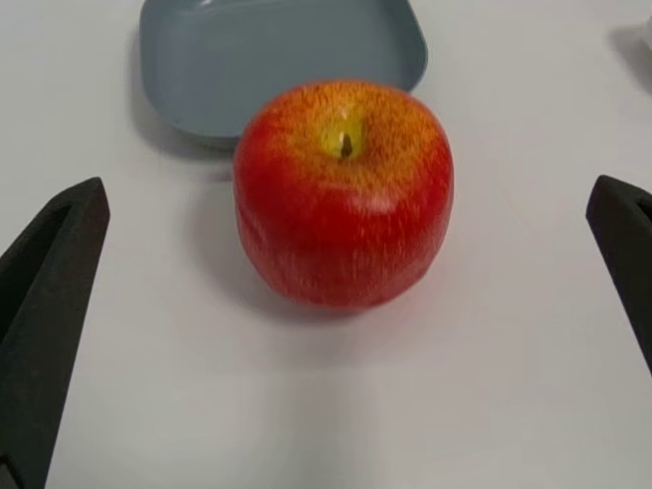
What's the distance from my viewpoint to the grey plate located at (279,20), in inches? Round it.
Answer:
Estimated at 14 inches.
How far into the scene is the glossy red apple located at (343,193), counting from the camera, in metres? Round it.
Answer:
Its depth is about 0.20 metres.
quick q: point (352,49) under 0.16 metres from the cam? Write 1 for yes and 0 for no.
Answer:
0
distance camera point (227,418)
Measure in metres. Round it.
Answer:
Depth: 0.23 metres.
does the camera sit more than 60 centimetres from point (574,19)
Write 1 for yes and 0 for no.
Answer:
0
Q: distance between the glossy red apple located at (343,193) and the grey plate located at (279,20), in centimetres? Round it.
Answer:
About 18 centimetres, straight-line.
